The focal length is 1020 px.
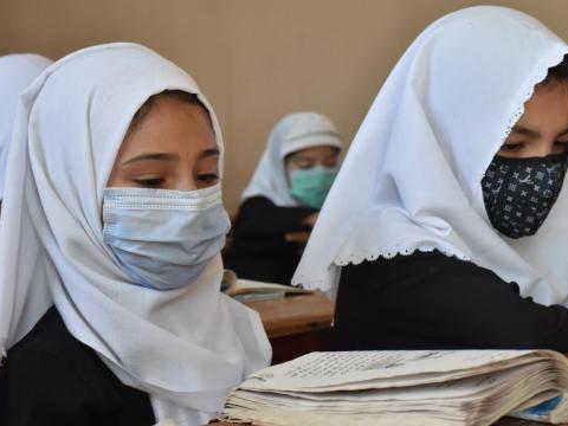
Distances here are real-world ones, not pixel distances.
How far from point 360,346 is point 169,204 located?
503mm

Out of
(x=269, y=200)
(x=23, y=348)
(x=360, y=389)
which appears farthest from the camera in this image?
(x=269, y=200)

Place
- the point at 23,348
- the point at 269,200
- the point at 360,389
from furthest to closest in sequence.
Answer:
the point at 269,200 > the point at 23,348 > the point at 360,389

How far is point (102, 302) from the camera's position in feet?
6.06

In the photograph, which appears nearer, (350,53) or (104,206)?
(104,206)

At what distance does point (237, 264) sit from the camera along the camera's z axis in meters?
5.25

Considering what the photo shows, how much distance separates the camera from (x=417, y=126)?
2.03 metres

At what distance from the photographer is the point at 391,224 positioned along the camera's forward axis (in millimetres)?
2026

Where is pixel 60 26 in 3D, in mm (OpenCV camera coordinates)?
(-1227, -1026, 5636)

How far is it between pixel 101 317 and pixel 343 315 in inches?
20.8

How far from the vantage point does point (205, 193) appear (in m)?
1.90

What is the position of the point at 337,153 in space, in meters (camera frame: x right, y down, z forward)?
(0.31, -0.35, 5.88)

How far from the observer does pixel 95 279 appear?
1.86 metres

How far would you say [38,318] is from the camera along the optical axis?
75.2 inches

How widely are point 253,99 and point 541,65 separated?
14.0 feet

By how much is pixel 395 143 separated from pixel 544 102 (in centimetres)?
31

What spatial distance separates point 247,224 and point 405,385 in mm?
4323

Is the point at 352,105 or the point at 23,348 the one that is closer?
the point at 23,348

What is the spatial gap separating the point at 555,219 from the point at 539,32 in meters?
0.40

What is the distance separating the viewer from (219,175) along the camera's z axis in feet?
6.50

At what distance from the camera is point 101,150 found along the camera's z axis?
191 centimetres

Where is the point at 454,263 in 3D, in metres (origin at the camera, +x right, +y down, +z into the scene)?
(0.32, 0.10, 1.92)

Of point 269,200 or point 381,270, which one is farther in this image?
point 269,200
